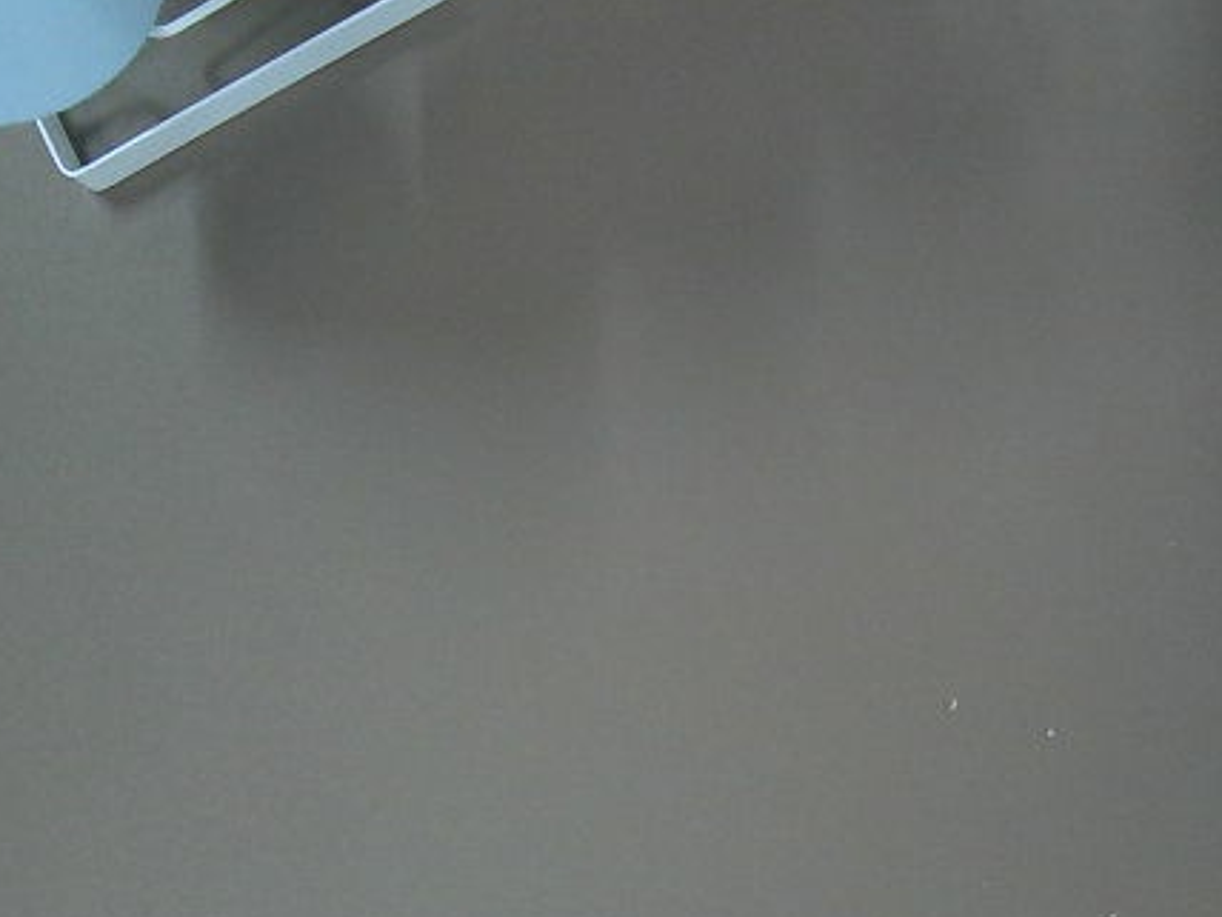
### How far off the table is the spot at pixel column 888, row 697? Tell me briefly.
Measured up from the table, the spot at pixel column 888, row 697 is at 0.0 cm.

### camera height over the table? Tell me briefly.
The lens's height over the table is 37.6 cm.

